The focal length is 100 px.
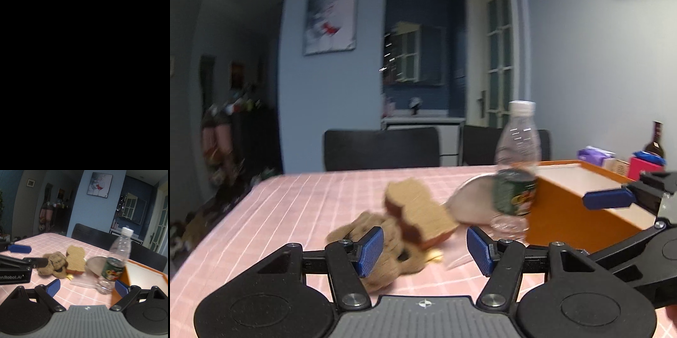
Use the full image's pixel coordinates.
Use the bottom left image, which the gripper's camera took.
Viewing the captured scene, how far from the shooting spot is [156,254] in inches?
27.52

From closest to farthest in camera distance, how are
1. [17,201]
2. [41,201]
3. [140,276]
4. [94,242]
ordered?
[140,276], [94,242], [17,201], [41,201]

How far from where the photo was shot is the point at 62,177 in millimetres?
2629

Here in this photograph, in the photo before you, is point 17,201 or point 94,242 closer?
point 94,242

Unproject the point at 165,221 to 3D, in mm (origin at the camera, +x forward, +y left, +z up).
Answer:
(1177, -1407, 583)

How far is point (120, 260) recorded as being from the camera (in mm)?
260

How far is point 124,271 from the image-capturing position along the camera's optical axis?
27.1cm

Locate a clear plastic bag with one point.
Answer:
[82,281]

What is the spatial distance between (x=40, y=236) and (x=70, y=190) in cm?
380.2

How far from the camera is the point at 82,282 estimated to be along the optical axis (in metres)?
0.342

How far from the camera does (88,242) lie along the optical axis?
82.0 cm

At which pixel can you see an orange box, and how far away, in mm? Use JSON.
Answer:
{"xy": [147, 277], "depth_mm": 334}

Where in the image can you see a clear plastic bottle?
(115, 265)

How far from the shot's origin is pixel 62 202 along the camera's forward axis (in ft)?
10.816

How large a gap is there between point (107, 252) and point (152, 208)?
6.374 ft

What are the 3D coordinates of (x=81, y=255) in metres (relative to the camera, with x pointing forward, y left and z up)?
(0.381, 0.011, -0.006)

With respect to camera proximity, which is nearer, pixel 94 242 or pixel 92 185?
pixel 94 242

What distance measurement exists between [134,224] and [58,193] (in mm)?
2737

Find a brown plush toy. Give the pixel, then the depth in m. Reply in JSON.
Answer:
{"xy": [54, 265], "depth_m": 0.332}

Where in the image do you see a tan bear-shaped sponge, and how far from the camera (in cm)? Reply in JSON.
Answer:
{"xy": [76, 260], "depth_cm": 35.8}

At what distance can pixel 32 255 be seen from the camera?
427mm

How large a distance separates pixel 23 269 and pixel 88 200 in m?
2.145
